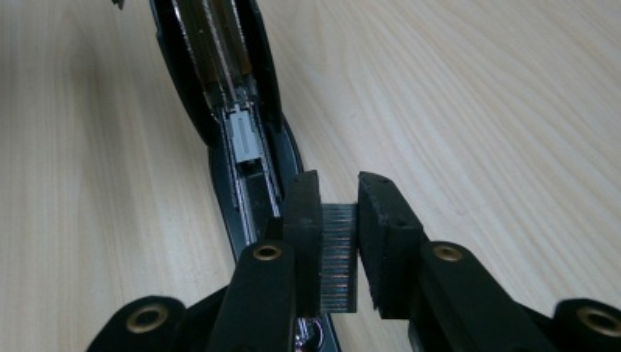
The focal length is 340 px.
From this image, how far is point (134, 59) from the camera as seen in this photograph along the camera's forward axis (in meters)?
0.252

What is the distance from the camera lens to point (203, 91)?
0.552 ft

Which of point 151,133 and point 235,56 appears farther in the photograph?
point 151,133

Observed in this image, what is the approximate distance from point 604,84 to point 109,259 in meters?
0.333

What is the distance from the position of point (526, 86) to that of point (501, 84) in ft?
0.054

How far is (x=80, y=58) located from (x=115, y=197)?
12.6 centimetres

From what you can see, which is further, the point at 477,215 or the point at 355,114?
the point at 355,114

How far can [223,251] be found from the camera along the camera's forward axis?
0.191m

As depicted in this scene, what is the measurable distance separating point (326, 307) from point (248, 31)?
0.408 feet

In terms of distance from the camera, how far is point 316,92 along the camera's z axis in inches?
9.19

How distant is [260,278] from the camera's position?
0.064 m

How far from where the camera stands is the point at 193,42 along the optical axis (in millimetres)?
155

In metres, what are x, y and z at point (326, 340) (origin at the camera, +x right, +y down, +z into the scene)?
(0.007, 0.076, 0.156)

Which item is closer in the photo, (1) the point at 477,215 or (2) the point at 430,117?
(1) the point at 477,215

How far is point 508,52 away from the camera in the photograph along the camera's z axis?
24.2 centimetres

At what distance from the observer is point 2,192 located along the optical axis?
0.211m

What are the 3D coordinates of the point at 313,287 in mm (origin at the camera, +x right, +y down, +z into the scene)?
(1, 26, 80)
